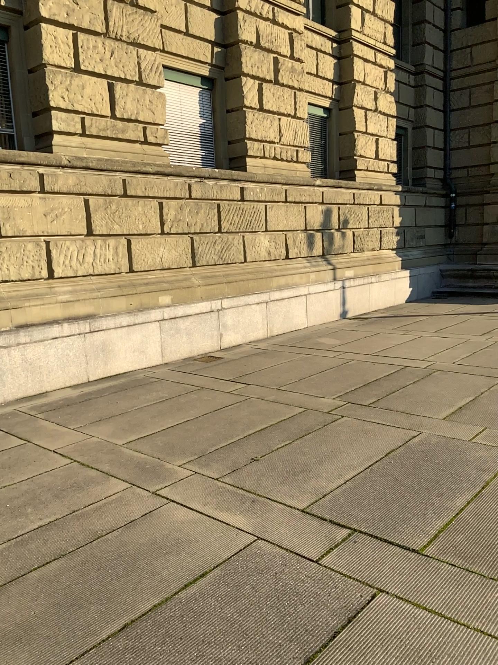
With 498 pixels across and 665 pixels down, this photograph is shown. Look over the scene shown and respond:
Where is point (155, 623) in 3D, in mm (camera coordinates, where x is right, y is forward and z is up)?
(-398, 2379, -1285)

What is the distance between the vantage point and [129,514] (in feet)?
11.1

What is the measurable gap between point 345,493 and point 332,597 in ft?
3.49

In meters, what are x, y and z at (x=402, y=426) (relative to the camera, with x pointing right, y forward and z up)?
(1.31, 4.67, -0.85)

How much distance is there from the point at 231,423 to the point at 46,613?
8.70ft

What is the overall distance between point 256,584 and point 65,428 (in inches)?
114

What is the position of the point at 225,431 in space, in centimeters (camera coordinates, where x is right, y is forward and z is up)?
(-19, 480, -92)

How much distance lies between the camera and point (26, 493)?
3697 millimetres

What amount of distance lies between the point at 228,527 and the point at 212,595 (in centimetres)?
62

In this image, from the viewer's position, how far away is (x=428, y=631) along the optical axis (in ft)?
7.17

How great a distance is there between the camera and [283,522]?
3.19 meters

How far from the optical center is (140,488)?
3736mm

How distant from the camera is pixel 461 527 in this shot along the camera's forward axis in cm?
288

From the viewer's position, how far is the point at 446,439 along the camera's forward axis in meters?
4.31

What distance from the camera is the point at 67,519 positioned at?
132 inches

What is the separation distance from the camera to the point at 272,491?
3.60 metres
